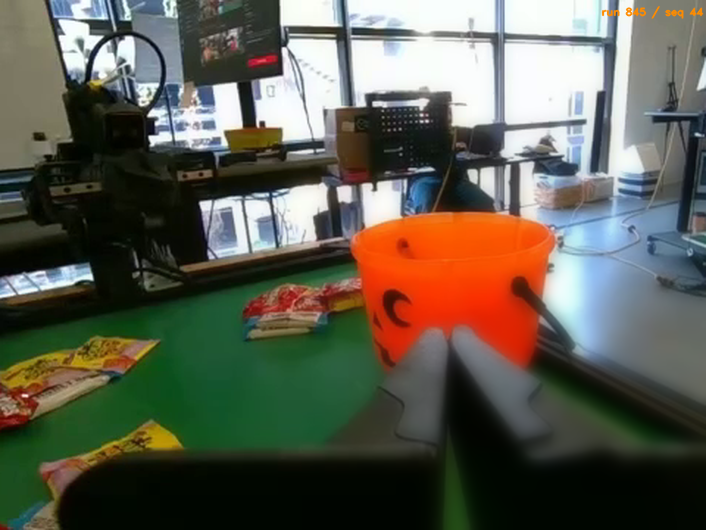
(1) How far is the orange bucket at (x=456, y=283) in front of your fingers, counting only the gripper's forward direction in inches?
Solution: About 9.1 inches.
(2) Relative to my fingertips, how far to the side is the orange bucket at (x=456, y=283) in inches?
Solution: Right: 1.1 inches.
